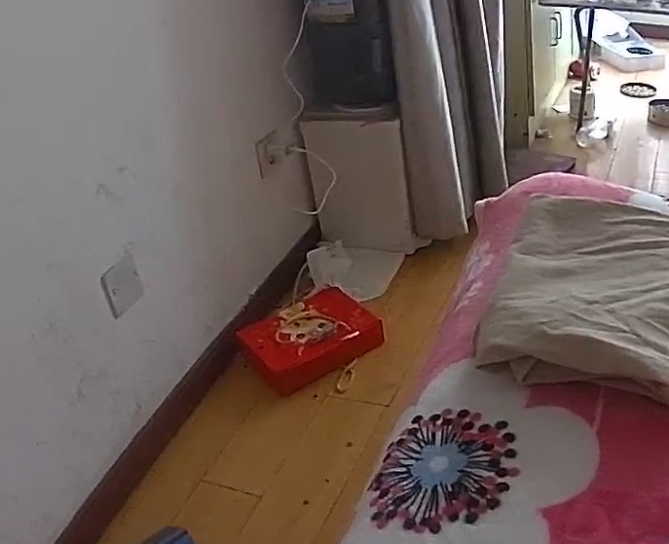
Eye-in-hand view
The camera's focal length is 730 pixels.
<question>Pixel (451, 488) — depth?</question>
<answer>Close to 53.2 centimeters.</answer>
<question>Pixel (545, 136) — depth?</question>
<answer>Close to 219.7 centimeters.</answer>
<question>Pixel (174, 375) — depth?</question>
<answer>Close to 137.4 centimeters.</answer>
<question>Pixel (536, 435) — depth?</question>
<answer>Close to 55.5 centimeters.</answer>
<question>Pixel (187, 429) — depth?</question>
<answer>Close to 136.4 centimeters.</answer>
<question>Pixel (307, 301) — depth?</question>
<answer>Close to 154.7 centimeters.</answer>
